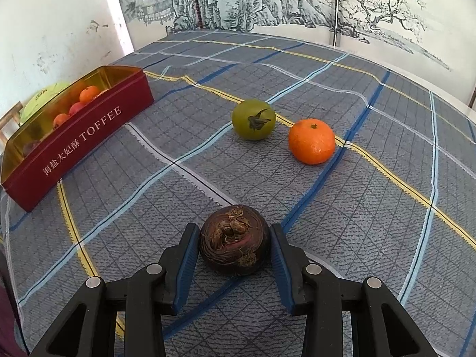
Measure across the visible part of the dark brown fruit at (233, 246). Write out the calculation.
Physical span ≈ 3.9 cm
Edge pixels: (230, 274), (239, 204)
Span in the image = √((239 − 230)² + (274 − 204)²) = 71 px
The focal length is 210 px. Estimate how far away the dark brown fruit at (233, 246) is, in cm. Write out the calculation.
Distance = focal length × physical span / span in the image = 210 × 3.9 / 71 = 11.5 cm
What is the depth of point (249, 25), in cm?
58.9
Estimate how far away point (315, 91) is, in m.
0.240
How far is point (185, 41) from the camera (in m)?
0.508
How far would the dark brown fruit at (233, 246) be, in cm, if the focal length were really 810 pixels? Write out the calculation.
Distance = focal length × physical span / span in the image = 810 × 3.9 / 71 = 44.5 cm
